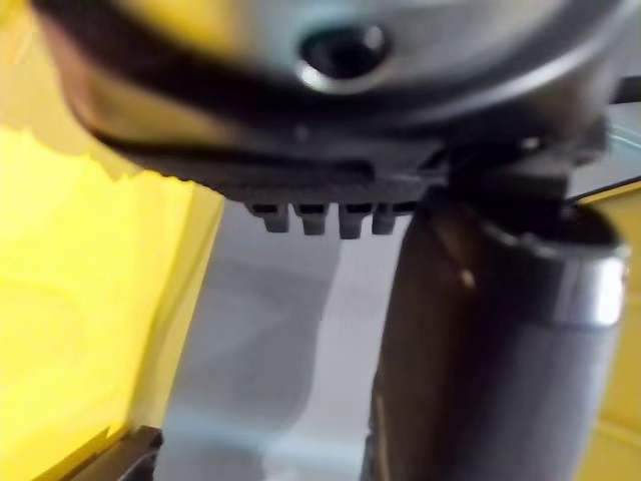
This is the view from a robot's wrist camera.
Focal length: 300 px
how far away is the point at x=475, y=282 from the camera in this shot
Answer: around 4.6 cm
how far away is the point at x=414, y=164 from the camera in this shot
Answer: around 5.3 cm
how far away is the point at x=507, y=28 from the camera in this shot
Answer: around 3.8 cm
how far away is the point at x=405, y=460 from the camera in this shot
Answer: around 6.9 cm
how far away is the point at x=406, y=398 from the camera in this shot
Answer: around 6.6 cm
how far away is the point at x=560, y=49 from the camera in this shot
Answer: around 4.1 cm
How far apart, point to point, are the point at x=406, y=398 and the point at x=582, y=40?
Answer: around 7.0 cm
